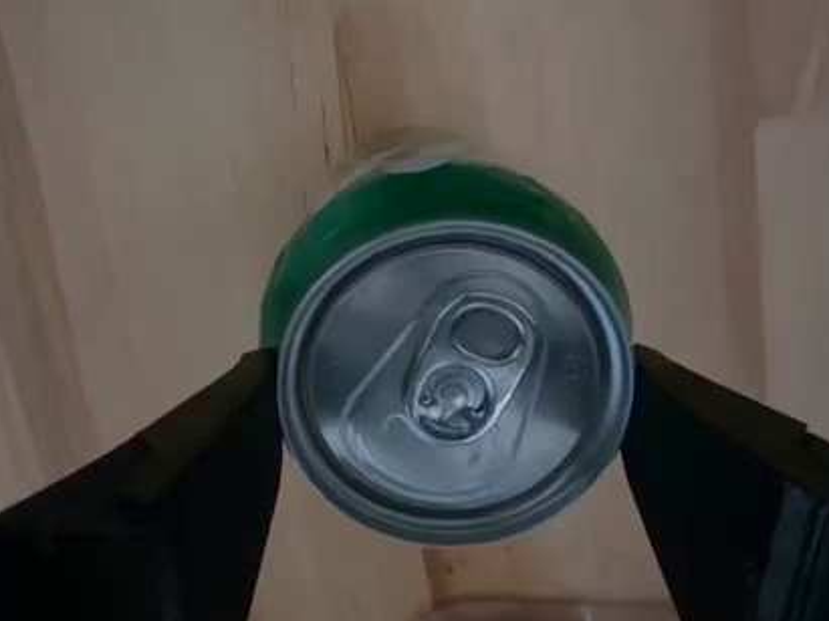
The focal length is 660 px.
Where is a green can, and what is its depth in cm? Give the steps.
Location: (444, 315)
Opposite edges: (445, 156), (445, 543)
Apparent span = 543 - 156 = 387 px
Real span ≈ 6.0 cm
Distance from the camera = focal length * real span / apparent span = 660 * 6.0 / 387 = 10.2 cm
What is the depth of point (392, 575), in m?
0.253
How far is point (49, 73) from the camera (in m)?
0.218
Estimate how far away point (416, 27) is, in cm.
21.7
